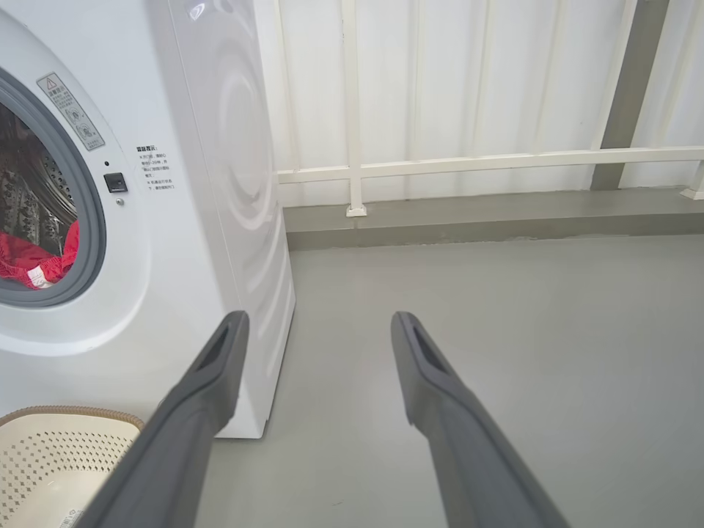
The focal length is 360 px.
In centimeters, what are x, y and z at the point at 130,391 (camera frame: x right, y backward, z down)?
(-34.9, -51.5, 20.0)

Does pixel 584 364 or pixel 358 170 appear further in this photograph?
pixel 358 170

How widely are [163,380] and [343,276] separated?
2.207ft

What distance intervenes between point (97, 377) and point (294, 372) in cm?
36.8

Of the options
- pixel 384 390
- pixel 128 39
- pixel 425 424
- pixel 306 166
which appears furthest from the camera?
pixel 306 166

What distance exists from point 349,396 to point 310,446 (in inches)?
5.03

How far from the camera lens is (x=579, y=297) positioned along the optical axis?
0.94m

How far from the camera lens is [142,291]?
1.420 ft

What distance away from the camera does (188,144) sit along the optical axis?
1.209ft

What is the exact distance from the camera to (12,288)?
1.510ft

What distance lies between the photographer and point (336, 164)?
1339mm

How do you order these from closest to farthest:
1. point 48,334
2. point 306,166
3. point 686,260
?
point 48,334, point 686,260, point 306,166

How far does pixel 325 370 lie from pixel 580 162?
1.14 m

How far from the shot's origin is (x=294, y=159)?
4.352ft

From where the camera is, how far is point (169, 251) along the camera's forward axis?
401 mm

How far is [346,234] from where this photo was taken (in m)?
1.25

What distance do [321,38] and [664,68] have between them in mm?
1078

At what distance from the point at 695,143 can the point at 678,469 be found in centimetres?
125.8

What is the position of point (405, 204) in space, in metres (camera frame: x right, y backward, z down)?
(0.193, -1.402, -0.217)

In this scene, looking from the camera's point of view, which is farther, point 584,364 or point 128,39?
point 584,364

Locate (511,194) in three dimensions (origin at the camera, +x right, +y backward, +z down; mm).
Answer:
(575, -1408, -248)

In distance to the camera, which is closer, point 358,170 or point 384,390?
point 384,390

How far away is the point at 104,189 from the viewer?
38.7cm
